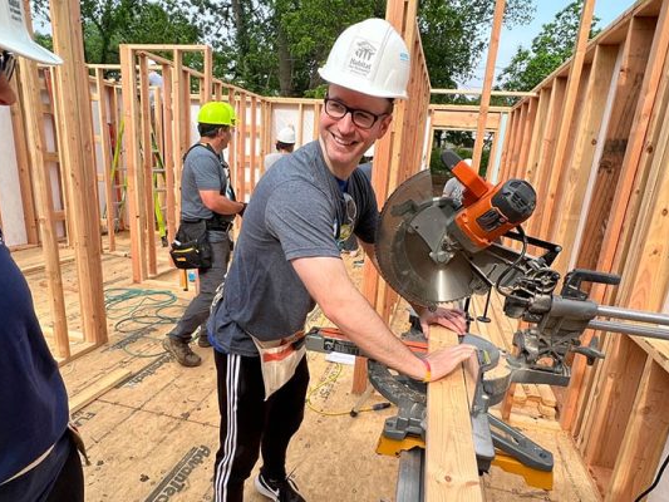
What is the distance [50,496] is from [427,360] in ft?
3.52

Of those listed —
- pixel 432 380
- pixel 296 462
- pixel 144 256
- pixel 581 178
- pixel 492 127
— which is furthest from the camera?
pixel 492 127

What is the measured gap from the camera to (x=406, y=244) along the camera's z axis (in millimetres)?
1366

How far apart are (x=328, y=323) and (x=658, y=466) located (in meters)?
2.80

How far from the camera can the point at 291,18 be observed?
1588 cm

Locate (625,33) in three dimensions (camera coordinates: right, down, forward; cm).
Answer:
(188, -140, 268)

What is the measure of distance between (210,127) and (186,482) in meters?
2.54

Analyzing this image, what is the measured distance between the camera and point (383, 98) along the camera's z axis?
4.39 ft

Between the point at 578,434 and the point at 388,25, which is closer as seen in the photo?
the point at 388,25

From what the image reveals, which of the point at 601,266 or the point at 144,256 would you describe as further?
the point at 144,256

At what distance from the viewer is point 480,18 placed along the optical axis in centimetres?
1931

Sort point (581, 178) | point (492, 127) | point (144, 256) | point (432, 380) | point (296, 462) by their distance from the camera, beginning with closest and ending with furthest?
point (432, 380) < point (296, 462) < point (581, 178) < point (144, 256) < point (492, 127)

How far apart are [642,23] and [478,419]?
271 centimetres

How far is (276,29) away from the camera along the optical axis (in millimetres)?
19316

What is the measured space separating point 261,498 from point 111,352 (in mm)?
2068

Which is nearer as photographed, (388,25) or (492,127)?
(388,25)

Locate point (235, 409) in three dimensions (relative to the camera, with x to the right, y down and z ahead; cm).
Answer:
(-38, 60, 154)

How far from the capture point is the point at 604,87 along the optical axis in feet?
10.00

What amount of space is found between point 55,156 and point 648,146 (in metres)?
6.94

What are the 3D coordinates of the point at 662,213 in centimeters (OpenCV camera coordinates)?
(149, -17, 190)

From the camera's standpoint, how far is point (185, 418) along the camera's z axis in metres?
2.67

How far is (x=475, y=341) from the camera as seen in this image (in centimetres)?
144

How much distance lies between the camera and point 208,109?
3359mm
